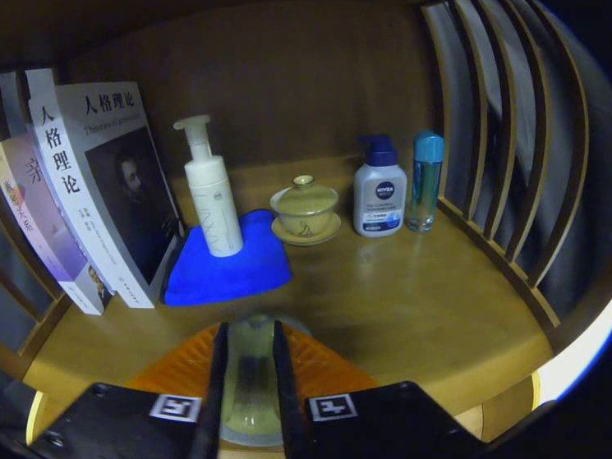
Weighing the blue cloth at pixel x=227, y=268 against the bench at pixel x=421, y=309 for camera distance, the nearer is the bench.
Along the camera's viewing axis, the spot at pixel x=151, y=183 is 27.4 centimeters out.
The camera is separated from the spot at pixel x=346, y=252 by 31.6 centimeters.
Looking through the camera, the spot at pixel x=66, y=284 is about 18.7 centimeters away.
The spot at pixel x=401, y=162 is at a depth of 36.9 centimeters.
The bench at pixel x=421, y=309 and the blue cloth at pixel x=227, y=268 sit about 20.0 centimeters from each other.
